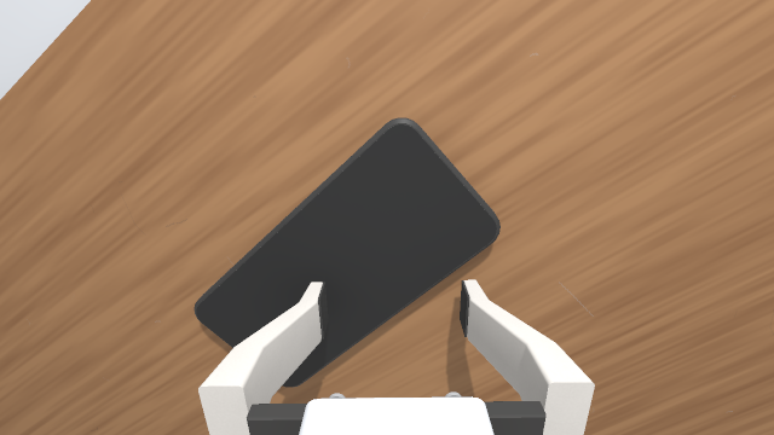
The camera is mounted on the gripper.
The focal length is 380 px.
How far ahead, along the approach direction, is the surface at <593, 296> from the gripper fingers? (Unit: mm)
approx. 5 mm
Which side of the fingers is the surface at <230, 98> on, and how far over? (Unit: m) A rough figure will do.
0.07 m left
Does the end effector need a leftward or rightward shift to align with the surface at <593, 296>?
right
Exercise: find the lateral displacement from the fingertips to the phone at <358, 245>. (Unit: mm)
16 mm left
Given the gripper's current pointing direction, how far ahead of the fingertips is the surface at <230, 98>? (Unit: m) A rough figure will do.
approx. 0.01 m
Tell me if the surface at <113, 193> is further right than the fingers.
no
